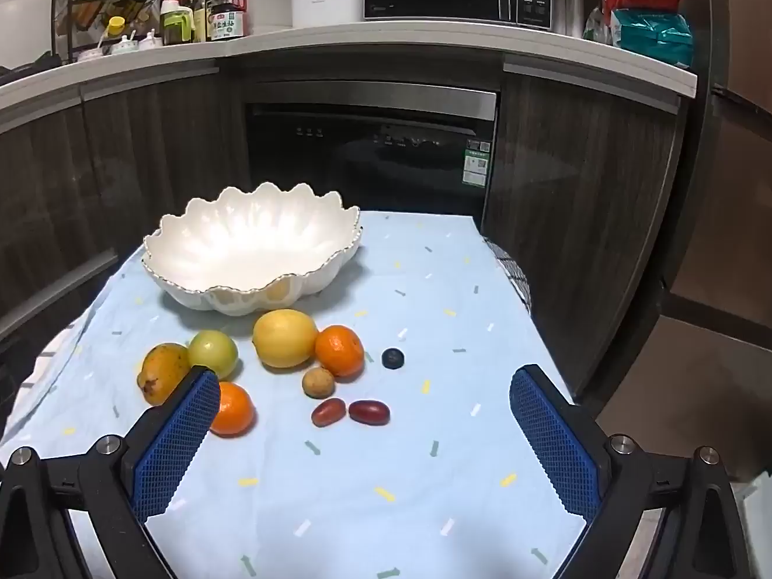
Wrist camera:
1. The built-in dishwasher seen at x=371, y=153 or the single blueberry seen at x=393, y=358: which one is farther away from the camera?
The built-in dishwasher is farther.
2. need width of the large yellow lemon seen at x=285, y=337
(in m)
0.059 metres
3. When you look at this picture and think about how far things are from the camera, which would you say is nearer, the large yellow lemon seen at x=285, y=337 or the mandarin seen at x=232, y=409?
The mandarin, by the look of it.
